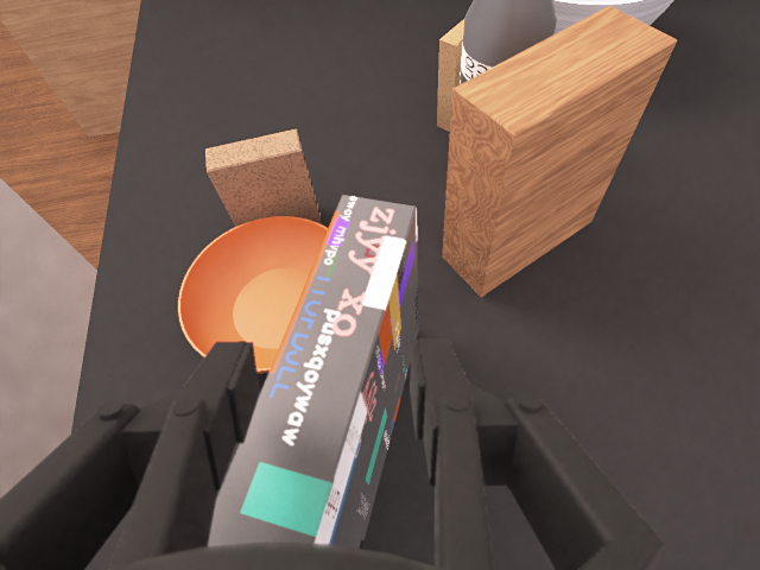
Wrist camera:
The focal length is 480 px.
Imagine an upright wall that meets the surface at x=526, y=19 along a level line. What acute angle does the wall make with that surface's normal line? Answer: 66°
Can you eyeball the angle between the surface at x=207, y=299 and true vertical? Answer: 49°
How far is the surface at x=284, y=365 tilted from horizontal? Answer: 0°
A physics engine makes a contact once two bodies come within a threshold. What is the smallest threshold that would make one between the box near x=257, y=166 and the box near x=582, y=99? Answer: 8.4 cm
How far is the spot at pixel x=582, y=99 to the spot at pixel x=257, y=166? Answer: 17.0 cm
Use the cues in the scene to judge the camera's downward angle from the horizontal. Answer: 58°
